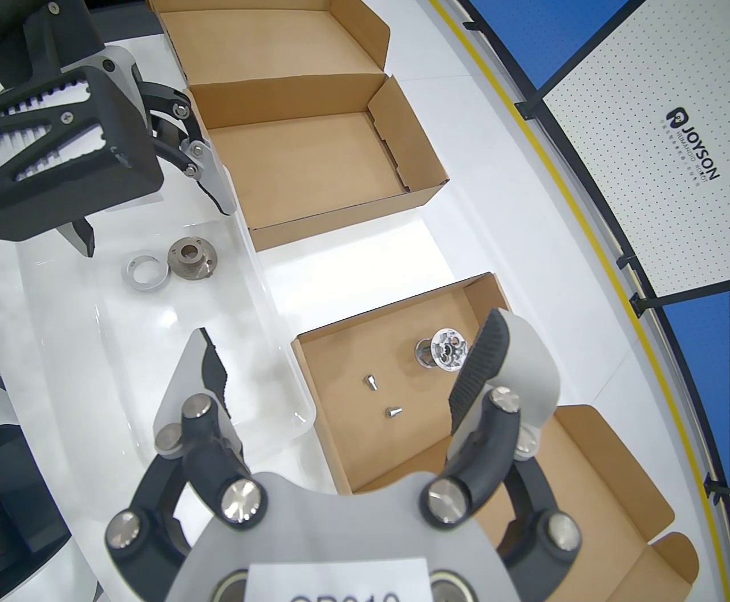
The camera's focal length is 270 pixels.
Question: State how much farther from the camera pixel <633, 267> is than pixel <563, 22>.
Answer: 391 mm

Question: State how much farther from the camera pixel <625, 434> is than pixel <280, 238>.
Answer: 1003 mm

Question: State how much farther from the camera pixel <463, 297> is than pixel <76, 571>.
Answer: 221 mm

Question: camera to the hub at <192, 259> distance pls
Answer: 331 mm

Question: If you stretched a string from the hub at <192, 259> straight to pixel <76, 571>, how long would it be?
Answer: 341 mm

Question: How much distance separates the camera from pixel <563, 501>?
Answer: 311 mm

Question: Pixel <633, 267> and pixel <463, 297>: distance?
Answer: 2083 mm

